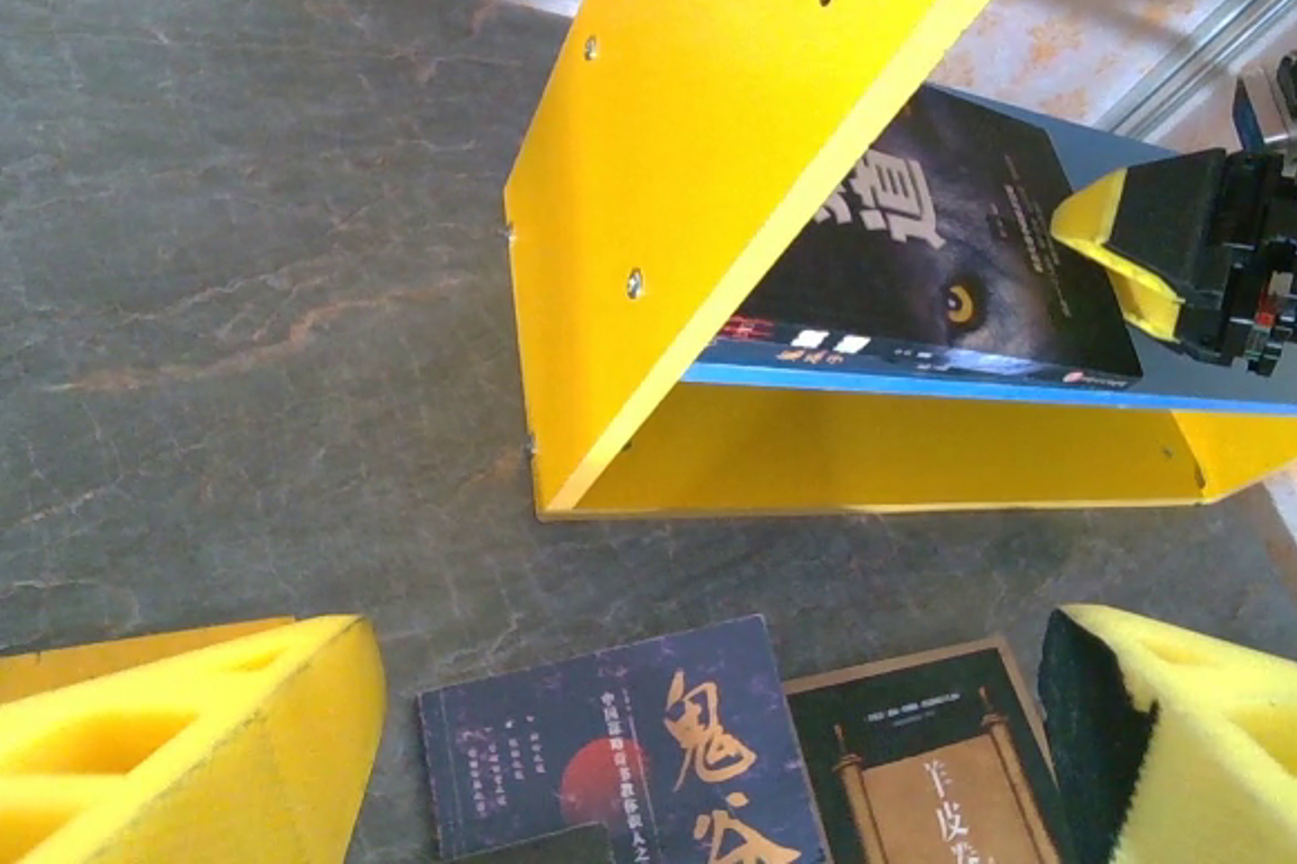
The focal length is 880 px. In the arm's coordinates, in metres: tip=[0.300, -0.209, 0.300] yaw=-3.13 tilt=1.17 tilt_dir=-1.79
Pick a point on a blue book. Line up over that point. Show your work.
Blue book: pixel (659, 740)
Going straight down, the gripper lands: below the image
Offset right in the image ≈ 0.112 m
Offset up in the image ≈ 0.057 m
Image right, in the arm's axes = (cos(yaw), sin(yaw)) = (cos(-3.13), sin(-3.13)) = (-1.000, -0.012)
Image up, in the arm's axes = (-sin(yaw), cos(yaw)) = (0.012, -1.000)
Move = offset right · image right + offset up · image up = 0.112 · (-1.000, -0.012) + 0.057 · (0.012, -1.000) = (-0.111, -0.058) m
New position = tip + move = (0.300, -0.209) + (-0.111, -0.058) = (0.189, -0.267) m
Distance to move = √((-0.111)² + (-0.058)²) = 0.125 m
Lined up to begin with (within 0.02 m)? 0.125 ≥ 0.02, so no
